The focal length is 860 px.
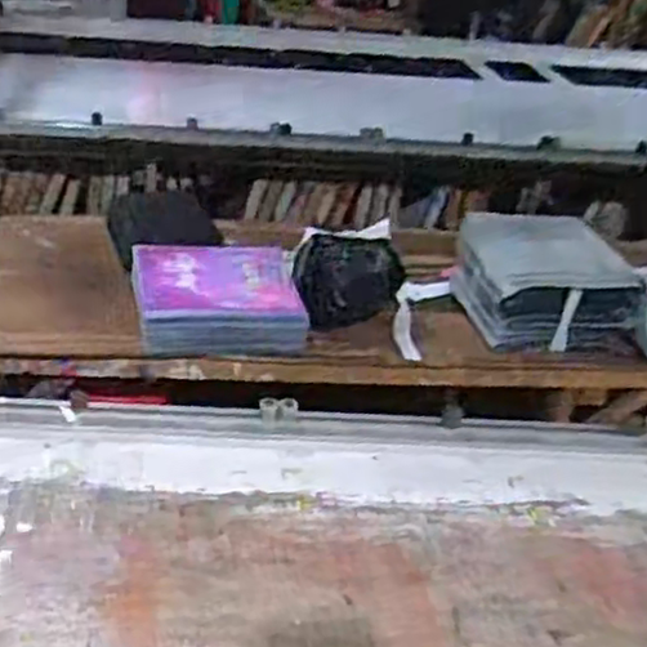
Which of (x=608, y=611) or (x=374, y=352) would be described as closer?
(x=608, y=611)

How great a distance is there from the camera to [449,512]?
1.223m

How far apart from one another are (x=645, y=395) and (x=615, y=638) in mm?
773

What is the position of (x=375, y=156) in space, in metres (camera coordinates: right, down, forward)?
(0.136, -0.463, 2.644)

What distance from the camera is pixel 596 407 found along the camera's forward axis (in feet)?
5.850

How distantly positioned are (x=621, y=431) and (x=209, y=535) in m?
0.715

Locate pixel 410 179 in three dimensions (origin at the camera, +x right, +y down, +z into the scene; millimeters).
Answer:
(239, -403, 2691)

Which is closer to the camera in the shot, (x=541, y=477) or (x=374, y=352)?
(x=541, y=477)

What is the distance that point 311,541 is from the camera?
44.45 inches

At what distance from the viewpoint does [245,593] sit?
1028 millimetres

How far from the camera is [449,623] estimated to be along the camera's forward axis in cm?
105.1

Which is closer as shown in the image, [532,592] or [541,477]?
[532,592]

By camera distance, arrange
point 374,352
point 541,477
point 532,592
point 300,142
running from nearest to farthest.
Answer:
point 532,592 → point 541,477 → point 374,352 → point 300,142

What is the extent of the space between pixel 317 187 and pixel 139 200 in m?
0.525

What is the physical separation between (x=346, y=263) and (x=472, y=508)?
0.598m

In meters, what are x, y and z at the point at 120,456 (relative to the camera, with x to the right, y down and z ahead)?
(-0.294, 0.191, 1.210)

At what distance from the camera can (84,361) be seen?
63.46 inches

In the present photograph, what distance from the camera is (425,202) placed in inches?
107.65

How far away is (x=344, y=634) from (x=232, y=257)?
866mm

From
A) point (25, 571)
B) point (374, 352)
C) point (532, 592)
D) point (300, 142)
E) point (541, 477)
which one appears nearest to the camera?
point (25, 571)

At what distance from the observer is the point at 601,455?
1.393 metres

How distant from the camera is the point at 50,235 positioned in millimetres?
1870

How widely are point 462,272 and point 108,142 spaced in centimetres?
120.6
